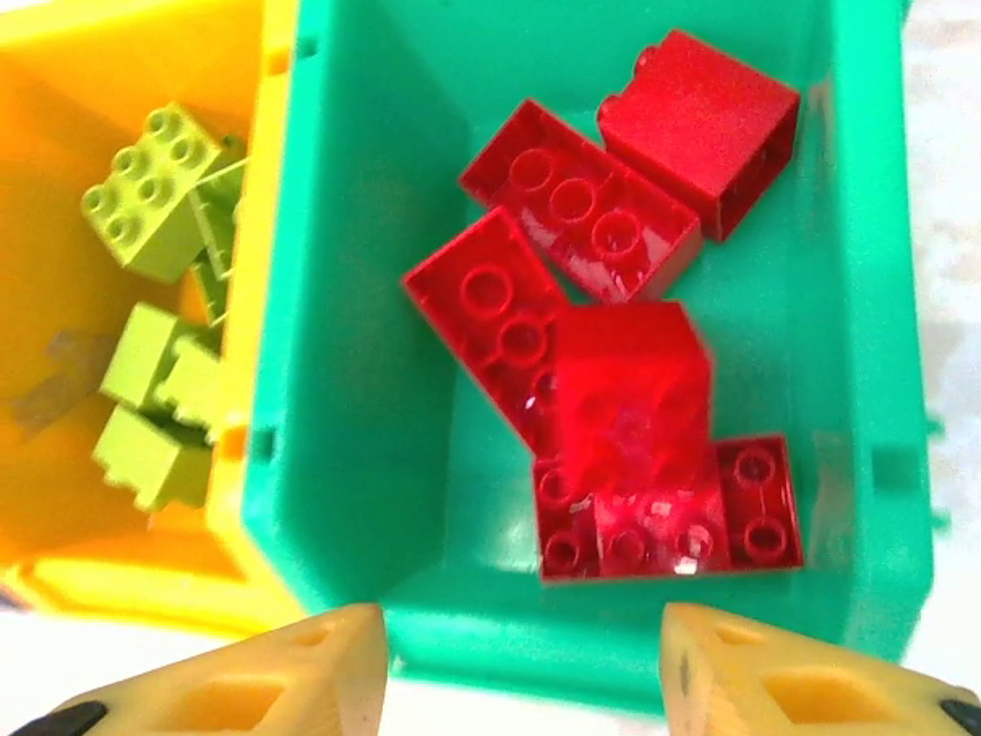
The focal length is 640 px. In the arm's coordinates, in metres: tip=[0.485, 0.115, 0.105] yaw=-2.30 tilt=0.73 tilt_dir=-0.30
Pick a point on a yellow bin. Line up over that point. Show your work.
Yellow bin: at (85, 65)
Where the gripper would land: (611, 596)
Error right in the image ≈ -0.145 m
Error up in the image ≈ 0.150 m
Image right, in the arm's axes = (cos(yaw), sin(yaw)) = (cos(-2.30), sin(-2.30)) = (-0.666, -0.746)
Image up, in the arm's axes = (-sin(yaw), cos(yaw)) = (0.746, -0.666)
Move = error right · image right + error up · image up = -0.145 · (-0.666, -0.746) + 0.150 · (0.746, -0.666) = (0.208, 0.008) m
New position = tip + move = (0.485, 0.115) + (0.208, 0.008) = (0.693, 0.123) m
Length of the move = √(0.208² + 0.008²) = 0.208 m
Lined up before moving (within 0.02 m)? 0.208 ≥ 0.02, so no
